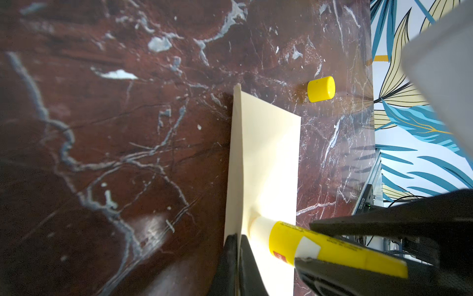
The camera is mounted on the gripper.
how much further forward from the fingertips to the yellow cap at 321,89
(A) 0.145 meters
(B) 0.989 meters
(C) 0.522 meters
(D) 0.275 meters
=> A
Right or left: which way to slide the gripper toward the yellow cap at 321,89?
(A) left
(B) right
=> B
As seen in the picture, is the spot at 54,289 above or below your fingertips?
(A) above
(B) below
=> B
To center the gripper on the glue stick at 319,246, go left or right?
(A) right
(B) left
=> A
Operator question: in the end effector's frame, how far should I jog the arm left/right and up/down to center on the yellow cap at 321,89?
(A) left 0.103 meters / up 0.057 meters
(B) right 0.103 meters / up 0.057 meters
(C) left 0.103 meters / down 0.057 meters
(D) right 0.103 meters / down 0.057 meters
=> B
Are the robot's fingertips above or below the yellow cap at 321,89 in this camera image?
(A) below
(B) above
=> A
